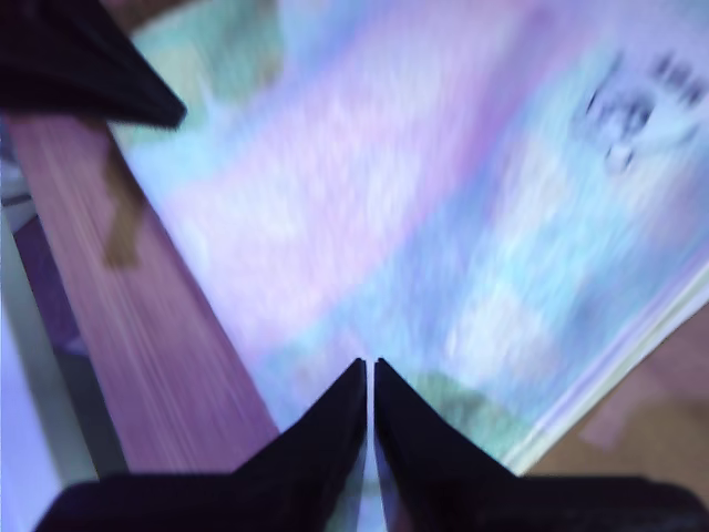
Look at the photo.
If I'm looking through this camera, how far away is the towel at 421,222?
~18.3cm
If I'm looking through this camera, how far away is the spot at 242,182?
~21.3cm
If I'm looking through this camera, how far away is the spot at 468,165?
~18.1cm
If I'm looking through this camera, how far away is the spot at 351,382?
~11.3cm
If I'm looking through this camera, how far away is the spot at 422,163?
~18.9cm
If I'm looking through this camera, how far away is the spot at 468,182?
~18.0cm
